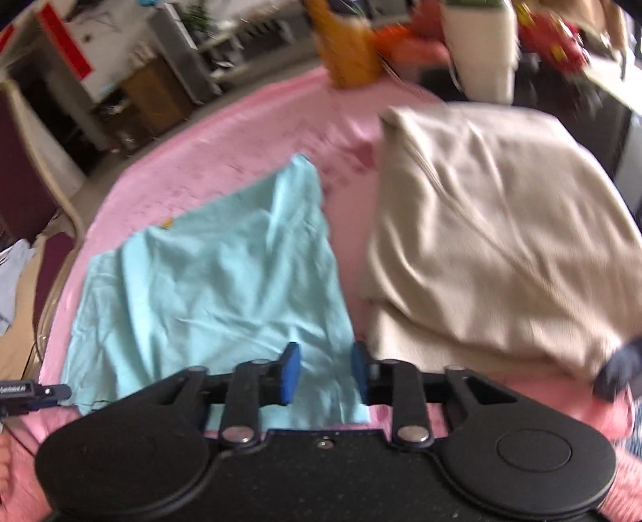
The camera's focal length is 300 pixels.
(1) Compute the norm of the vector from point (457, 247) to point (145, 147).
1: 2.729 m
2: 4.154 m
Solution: 1
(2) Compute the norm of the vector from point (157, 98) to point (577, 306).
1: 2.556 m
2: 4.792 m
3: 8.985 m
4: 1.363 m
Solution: 1
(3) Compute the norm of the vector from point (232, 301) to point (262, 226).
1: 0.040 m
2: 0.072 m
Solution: 2
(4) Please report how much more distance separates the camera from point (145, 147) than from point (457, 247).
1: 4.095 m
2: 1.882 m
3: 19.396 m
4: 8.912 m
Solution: 2
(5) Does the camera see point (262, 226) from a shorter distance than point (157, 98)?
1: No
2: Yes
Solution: 2
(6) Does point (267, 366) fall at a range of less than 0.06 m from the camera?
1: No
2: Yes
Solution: 1
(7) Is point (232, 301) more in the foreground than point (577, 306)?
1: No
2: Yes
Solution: 1
